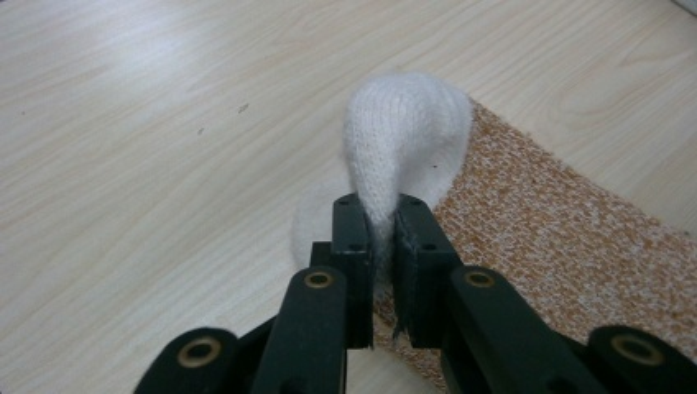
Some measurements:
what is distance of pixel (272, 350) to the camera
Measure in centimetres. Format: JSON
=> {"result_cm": 5.3}
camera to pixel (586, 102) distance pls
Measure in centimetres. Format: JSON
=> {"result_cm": 25.8}
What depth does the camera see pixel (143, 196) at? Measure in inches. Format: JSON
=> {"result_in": 8.7}
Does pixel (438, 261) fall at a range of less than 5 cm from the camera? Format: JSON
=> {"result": false}
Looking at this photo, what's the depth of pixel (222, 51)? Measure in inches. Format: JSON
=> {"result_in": 10.4}
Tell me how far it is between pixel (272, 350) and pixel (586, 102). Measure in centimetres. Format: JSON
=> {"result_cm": 29.0}
